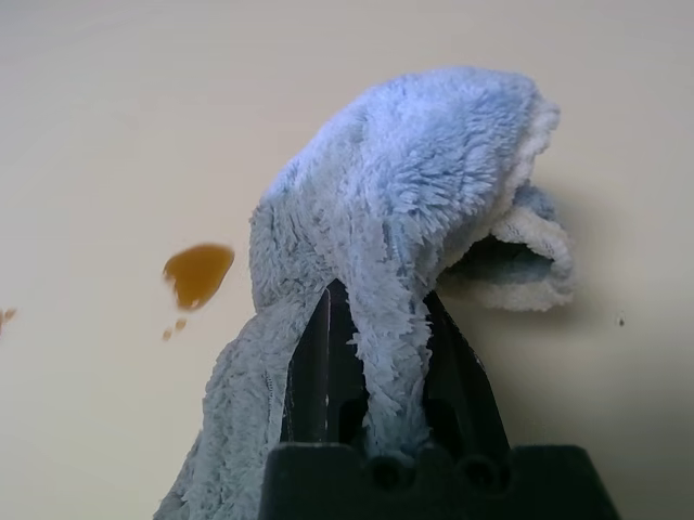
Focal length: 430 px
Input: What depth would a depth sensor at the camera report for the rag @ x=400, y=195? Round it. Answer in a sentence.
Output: Along the camera's viewing axis, the rag @ x=400, y=195 is 0.10m out.
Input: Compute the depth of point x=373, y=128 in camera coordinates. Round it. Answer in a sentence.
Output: From the lens, point x=373, y=128 is about 0.11m away.
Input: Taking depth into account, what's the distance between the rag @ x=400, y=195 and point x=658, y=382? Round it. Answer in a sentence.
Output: The straight-line distance between the rag @ x=400, y=195 and point x=658, y=382 is 0.10m.
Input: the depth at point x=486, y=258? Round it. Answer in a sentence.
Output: Judging by eye, point x=486, y=258 is 0.13m from the camera.
